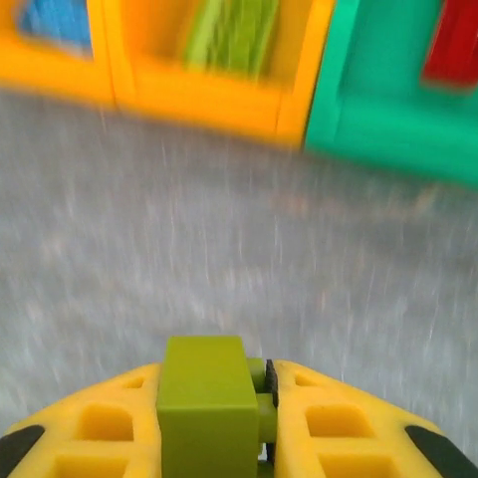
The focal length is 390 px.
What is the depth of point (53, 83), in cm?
25.6
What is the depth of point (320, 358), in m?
0.22
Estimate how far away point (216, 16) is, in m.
0.25
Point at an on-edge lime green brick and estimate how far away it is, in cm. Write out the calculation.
Position in the image: (205, 400)
Edges: (156, 407), (257, 407)
Span in pixels = 257 - 156 = 101 px
Actual span ~ 1.8 cm
Depth = focal length * actual span / span in pixels = 390 * 1.8 / 101 = 7.0 cm
